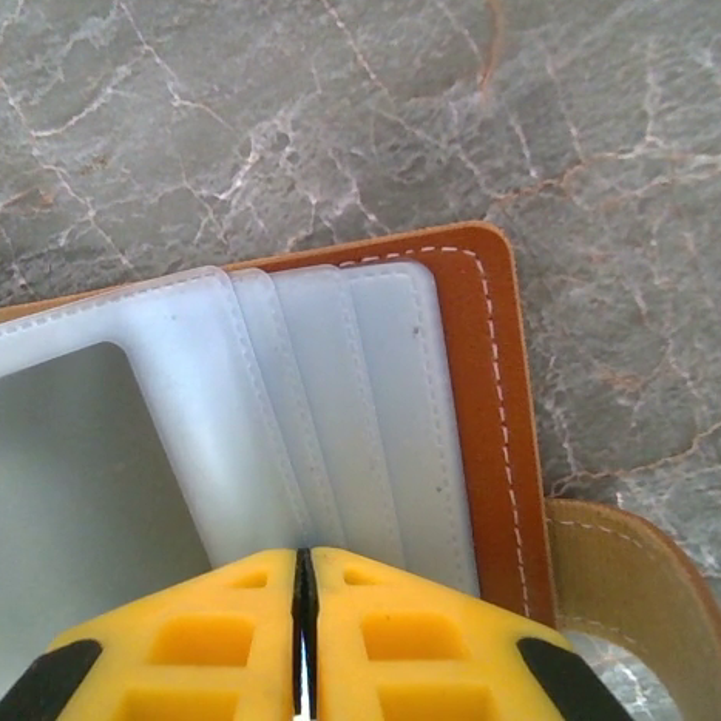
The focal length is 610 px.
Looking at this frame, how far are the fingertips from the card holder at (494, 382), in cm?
4.1
